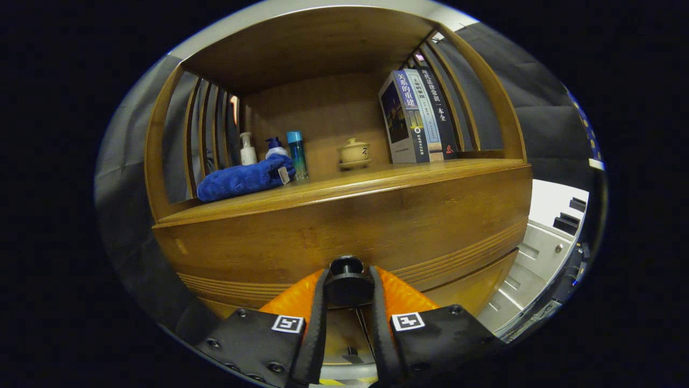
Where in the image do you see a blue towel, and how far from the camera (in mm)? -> 242,180, 271 mm
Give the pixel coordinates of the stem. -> No stem in view.
